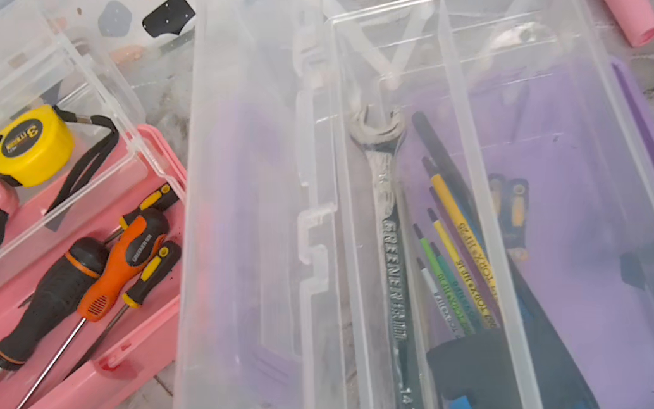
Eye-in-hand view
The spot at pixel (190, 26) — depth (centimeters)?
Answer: 50.8 cm.
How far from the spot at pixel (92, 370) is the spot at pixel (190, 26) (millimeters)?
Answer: 374 mm.
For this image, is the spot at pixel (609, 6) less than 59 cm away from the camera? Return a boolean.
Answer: True
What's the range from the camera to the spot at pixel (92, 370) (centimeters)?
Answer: 25.5 cm.
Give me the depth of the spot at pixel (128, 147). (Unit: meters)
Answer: 0.320 m.
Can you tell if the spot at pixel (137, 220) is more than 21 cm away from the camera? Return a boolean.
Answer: True
